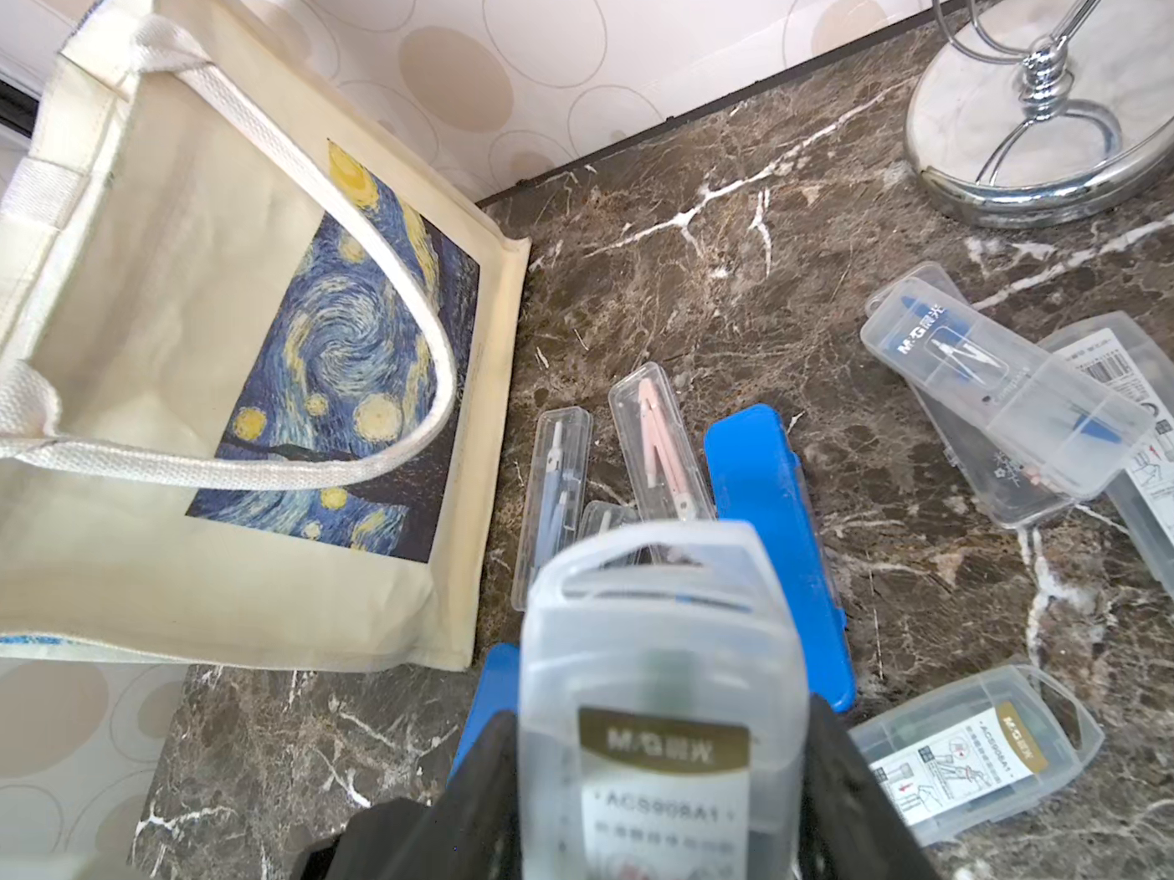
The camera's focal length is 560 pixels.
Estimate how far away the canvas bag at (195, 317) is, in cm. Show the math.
Real size ≈ 33.1 cm
Edges: (149, 659), (239, 2)
Apparent size = sqrt((239 - 149)^2 + (659 - 2)^2) = 663 px
Distance from the camera = focal length * real size / apparent size = 560 * 33.1 / 663 = 28.0 cm
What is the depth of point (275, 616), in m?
0.312
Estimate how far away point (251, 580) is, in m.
0.303
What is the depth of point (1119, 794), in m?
0.219
